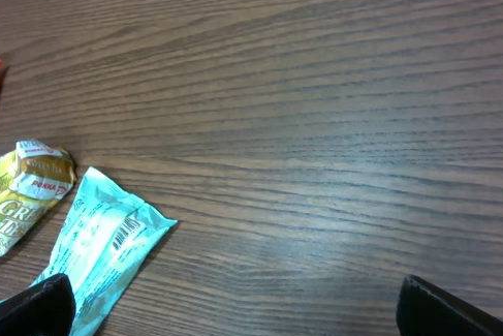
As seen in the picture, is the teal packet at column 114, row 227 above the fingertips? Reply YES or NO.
YES

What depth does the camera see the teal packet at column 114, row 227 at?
23.5 cm

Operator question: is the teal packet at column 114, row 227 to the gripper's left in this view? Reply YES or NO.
YES

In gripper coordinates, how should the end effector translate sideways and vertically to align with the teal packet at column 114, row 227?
8.4 cm to the left, then 6.3 cm down

